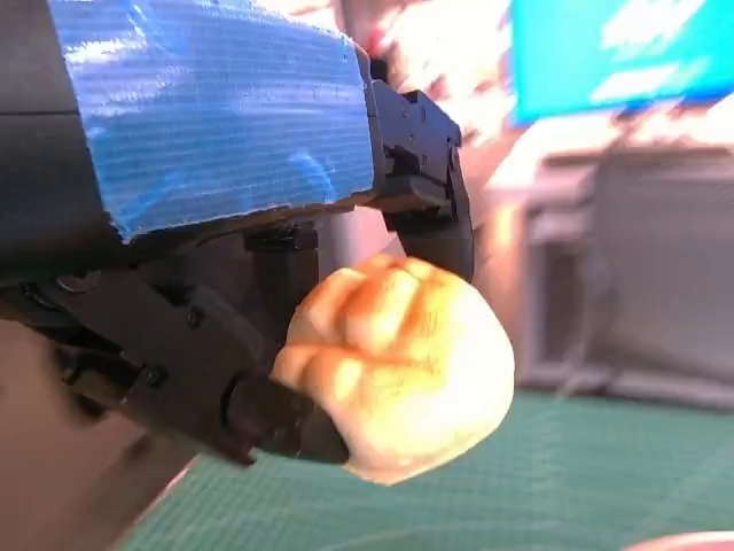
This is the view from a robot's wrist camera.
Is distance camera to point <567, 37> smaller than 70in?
yes

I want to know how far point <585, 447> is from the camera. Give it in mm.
approximately 334mm

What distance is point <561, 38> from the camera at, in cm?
approximately 97.9cm

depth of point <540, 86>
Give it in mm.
approximately 1031mm

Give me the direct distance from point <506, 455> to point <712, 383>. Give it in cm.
approximately 78.2cm

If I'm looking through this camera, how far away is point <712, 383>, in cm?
approximately 86.6cm

